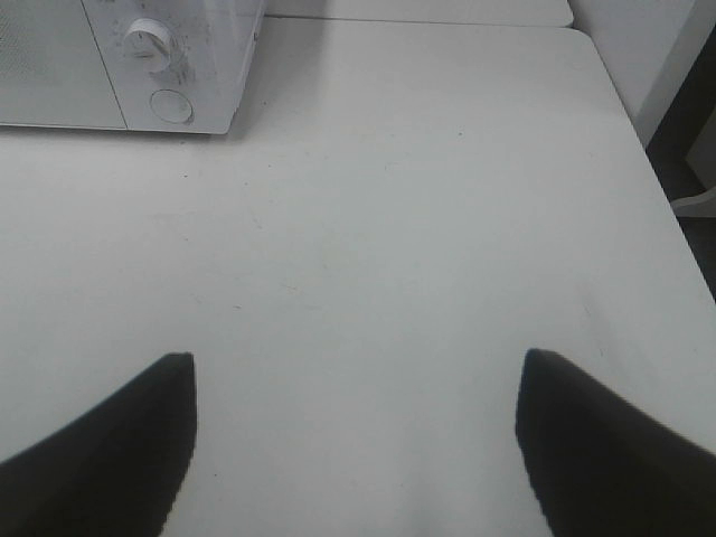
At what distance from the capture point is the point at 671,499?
69 mm

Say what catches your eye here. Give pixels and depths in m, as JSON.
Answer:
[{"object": "microwave", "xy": [112, 66], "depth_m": 0.467}]

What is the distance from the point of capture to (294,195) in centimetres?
49.5

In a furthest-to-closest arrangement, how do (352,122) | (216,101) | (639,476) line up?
(352,122)
(216,101)
(639,476)

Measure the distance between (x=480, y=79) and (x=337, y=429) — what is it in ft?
1.391

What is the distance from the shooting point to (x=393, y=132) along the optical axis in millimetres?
556

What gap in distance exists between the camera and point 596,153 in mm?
547

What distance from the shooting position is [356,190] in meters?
0.501

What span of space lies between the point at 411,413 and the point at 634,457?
0.304m

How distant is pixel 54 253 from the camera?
44.6 cm

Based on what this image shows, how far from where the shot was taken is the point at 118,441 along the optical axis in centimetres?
8.3

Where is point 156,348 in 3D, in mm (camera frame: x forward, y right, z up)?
(395, -142, -72)

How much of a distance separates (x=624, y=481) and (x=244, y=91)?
570 mm

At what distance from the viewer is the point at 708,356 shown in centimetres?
40.5

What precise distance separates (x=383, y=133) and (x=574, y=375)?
47.1 centimetres

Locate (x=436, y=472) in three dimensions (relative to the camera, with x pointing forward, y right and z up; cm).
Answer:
(34.6, 4.9, -13.9)

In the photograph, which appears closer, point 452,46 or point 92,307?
point 92,307

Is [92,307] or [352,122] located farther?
[352,122]
